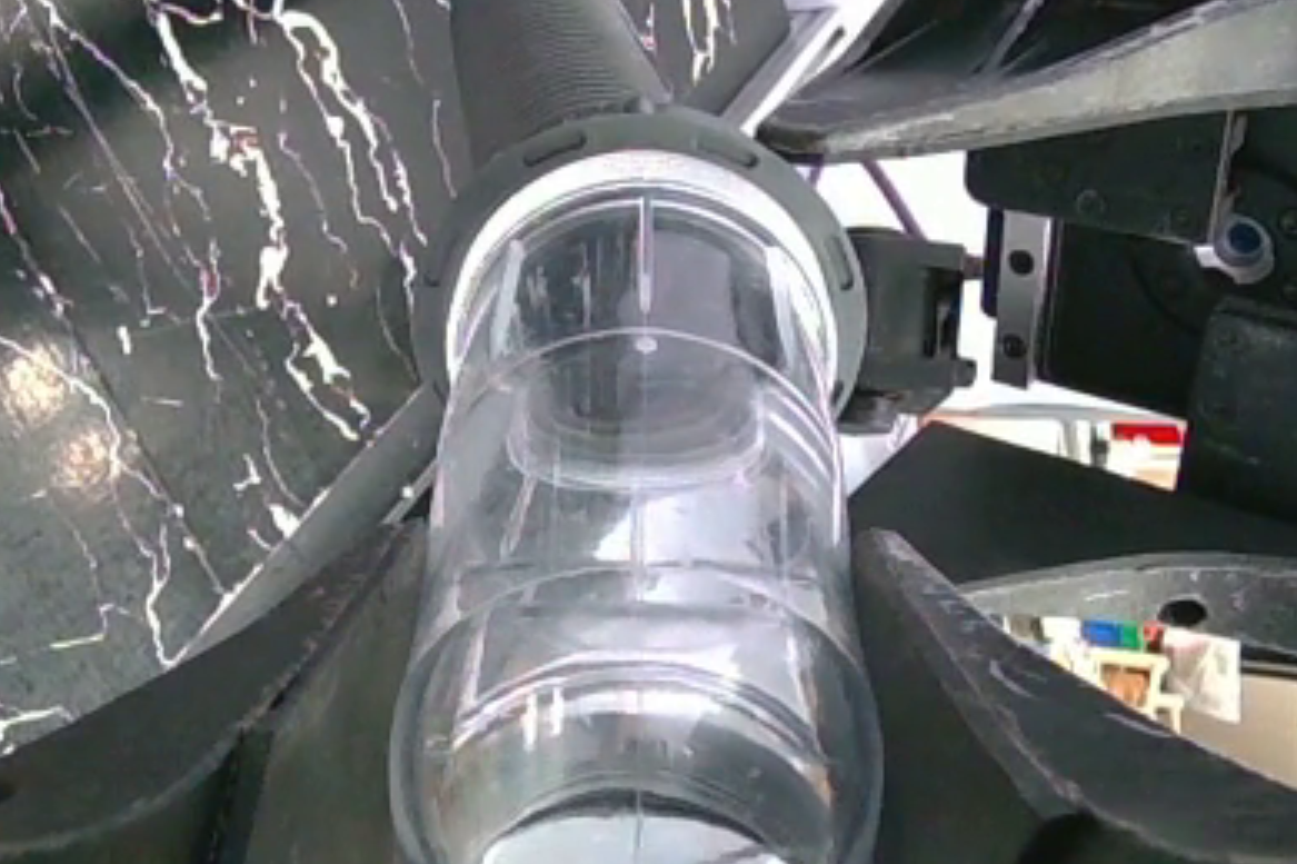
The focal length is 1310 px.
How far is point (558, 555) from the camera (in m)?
0.122
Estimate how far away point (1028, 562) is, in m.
0.242
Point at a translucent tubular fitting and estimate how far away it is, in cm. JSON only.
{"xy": [631, 735], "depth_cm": 10.7}
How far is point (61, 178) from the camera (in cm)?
35.6
